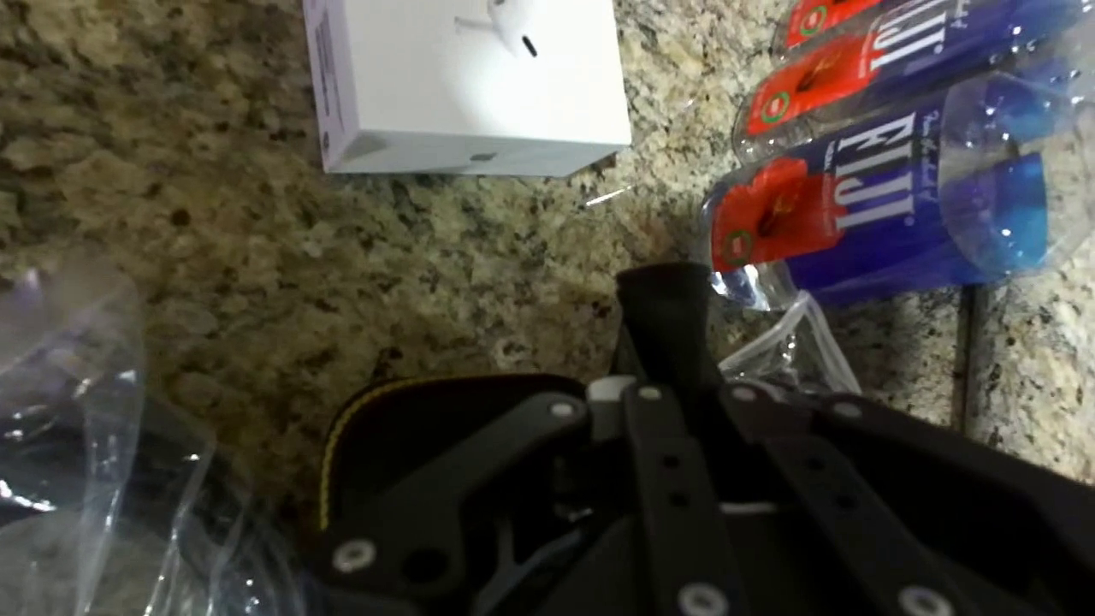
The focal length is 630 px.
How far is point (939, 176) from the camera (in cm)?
21.1
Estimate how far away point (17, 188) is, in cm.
17.0
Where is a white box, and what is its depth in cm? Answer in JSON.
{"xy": [439, 103], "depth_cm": 18.8}
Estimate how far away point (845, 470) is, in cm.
9.6
